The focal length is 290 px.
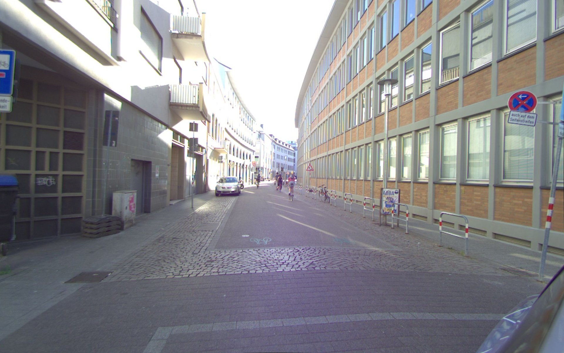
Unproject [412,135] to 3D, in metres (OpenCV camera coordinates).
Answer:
(5.61, -1.52, 12.18)

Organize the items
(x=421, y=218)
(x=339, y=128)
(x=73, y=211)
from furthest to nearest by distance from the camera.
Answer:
(x=339, y=128)
(x=421, y=218)
(x=73, y=211)

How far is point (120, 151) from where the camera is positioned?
8541 millimetres

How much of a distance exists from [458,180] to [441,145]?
5.17 feet

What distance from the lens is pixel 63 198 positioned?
693 cm

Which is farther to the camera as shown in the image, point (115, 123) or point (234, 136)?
point (234, 136)

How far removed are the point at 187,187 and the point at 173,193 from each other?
2.77m

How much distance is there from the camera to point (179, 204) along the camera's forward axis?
14.4 m

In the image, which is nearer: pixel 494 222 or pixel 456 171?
pixel 494 222

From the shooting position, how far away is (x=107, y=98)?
7687 mm

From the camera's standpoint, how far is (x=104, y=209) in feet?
24.9

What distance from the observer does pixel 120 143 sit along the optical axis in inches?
335

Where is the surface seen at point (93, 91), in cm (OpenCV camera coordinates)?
(-466, -196, 734)

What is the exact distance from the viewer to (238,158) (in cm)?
5715

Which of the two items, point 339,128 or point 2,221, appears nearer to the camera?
point 2,221

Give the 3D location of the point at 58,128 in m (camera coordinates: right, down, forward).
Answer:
(-5.16, -1.00, 6.84)

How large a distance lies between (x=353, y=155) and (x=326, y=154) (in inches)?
302

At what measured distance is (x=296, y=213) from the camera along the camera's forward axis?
11.5m

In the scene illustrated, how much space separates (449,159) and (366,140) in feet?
22.4

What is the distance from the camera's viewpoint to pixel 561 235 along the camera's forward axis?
6.15 m

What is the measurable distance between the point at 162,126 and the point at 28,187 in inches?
251

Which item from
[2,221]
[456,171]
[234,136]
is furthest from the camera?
[234,136]

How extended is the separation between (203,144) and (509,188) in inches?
752
